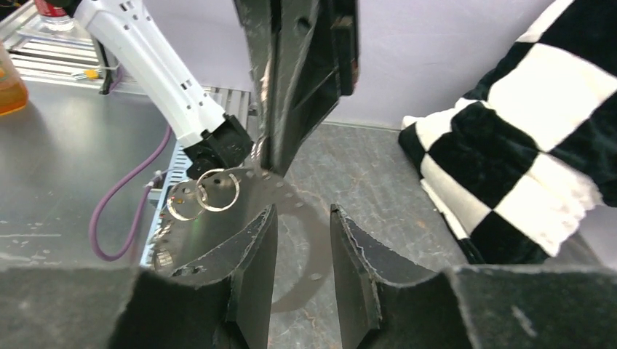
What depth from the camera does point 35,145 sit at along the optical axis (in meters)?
0.53

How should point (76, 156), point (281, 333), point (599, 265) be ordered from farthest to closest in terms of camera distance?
1. point (599, 265)
2. point (76, 156)
3. point (281, 333)

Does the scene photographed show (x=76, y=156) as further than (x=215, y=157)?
Yes

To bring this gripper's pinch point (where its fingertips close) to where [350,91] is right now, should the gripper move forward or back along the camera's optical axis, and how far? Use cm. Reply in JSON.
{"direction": "forward", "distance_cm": 6.8}

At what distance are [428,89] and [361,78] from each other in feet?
0.57

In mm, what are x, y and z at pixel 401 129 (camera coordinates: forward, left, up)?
(784, -235, 114)

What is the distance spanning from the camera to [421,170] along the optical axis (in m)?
0.64

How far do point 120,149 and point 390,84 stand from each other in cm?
59.8

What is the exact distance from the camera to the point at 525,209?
49.7cm

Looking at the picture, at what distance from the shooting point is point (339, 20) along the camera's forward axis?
0.615 ft

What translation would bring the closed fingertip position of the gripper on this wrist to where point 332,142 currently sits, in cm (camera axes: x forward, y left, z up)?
(54.5, -5.9, 9.1)

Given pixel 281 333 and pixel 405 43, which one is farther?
pixel 405 43

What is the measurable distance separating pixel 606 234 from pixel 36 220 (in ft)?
3.24

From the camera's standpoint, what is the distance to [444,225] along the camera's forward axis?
0.60 meters

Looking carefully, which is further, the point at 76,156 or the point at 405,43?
the point at 405,43

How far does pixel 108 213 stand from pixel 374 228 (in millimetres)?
431

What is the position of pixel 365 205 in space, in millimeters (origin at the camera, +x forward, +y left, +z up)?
(591, -110, -56)

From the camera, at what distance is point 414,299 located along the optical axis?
0.147 ft

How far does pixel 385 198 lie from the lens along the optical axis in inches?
24.09

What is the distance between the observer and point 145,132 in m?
0.60

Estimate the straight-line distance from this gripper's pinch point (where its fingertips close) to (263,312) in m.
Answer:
0.05

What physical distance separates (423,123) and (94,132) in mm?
635

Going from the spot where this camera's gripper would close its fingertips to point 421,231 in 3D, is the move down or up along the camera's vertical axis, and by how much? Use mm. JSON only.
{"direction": "down", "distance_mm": 86}

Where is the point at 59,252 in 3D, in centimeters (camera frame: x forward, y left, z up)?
(42.2, 33.5, -10.4)

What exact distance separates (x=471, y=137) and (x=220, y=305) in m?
0.58

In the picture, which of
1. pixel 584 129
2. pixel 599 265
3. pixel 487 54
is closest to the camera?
pixel 584 129

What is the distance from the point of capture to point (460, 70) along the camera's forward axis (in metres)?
0.74
